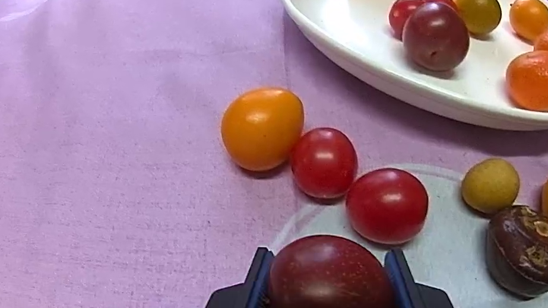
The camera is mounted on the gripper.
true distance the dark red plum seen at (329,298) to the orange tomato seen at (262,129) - 82 millimetres
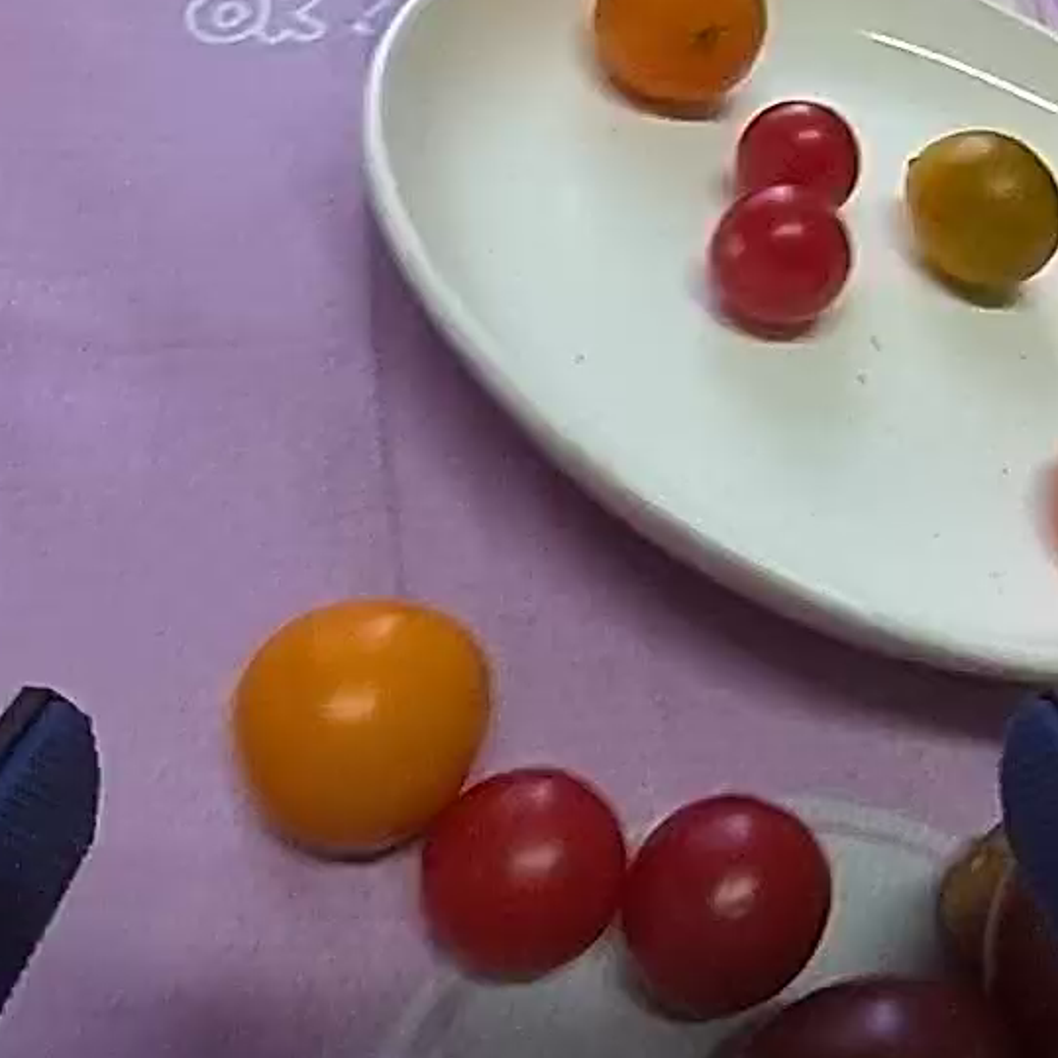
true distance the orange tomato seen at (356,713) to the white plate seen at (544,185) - 156 millimetres
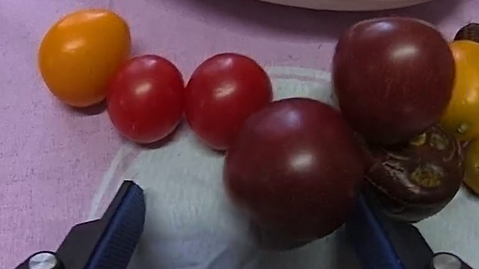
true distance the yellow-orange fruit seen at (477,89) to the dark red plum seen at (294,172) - 80 millimetres
